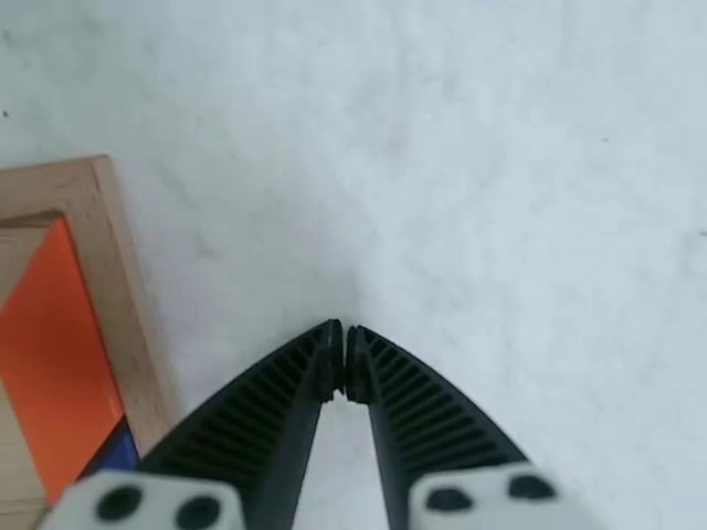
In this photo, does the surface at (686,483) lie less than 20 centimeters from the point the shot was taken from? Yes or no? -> Yes.
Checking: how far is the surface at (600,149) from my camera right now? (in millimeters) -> Looks like 111 millimeters.
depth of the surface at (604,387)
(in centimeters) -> The camera is 13.0 centimeters from the surface at (604,387).
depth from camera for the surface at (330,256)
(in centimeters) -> Roughly 11.6 centimeters.
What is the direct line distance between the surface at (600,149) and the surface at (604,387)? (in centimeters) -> About 6.1 centimeters apart.
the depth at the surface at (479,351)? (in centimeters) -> Depth: 12.5 centimeters.
